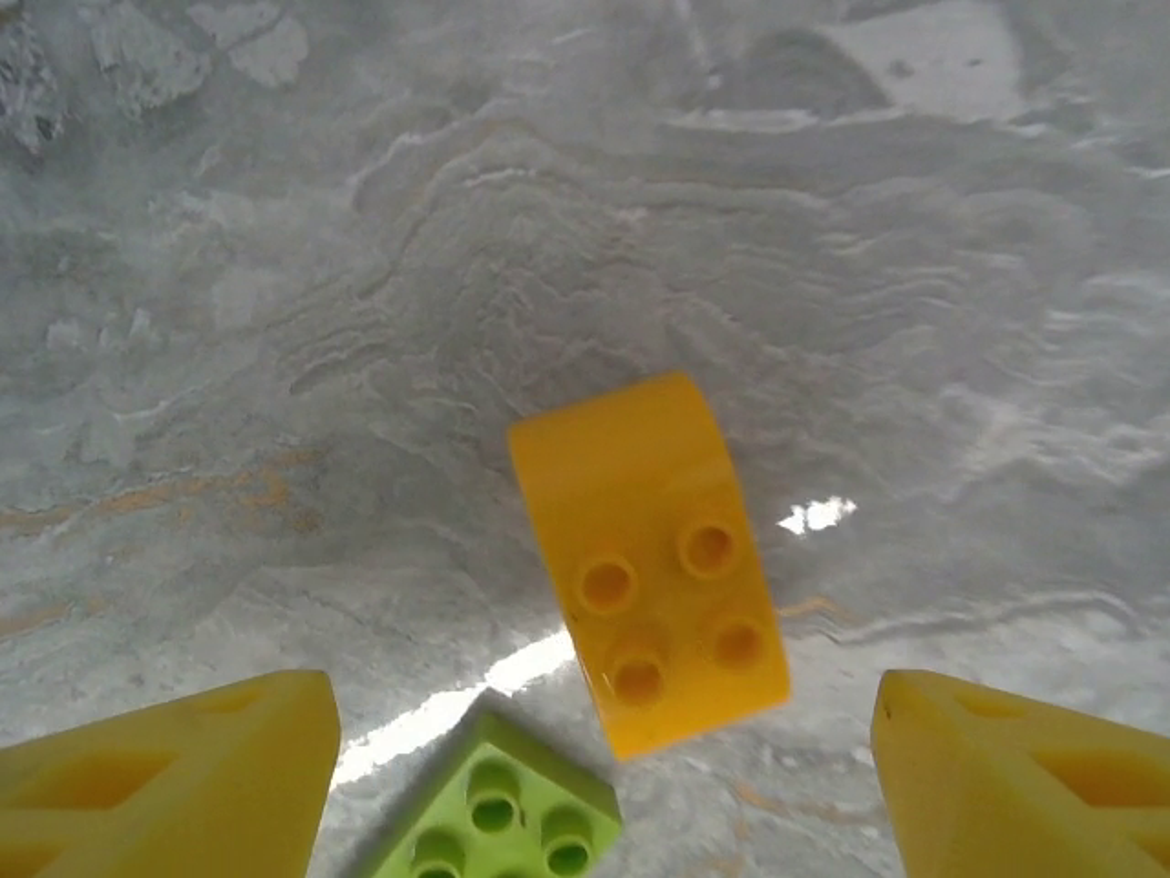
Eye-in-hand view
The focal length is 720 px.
Tell me how wide the orange-yellow brick near column 627, row 474 is. A rough figure will do. -> 3 cm
Roughly how long would you say the orange-yellow brick near column 627, row 474 is? A rough figure will do. -> 6 cm
how far apart the orange-yellow brick near column 627, row 474 and the green brick near column 509, row 809
A rough figure will do. -> 6 cm
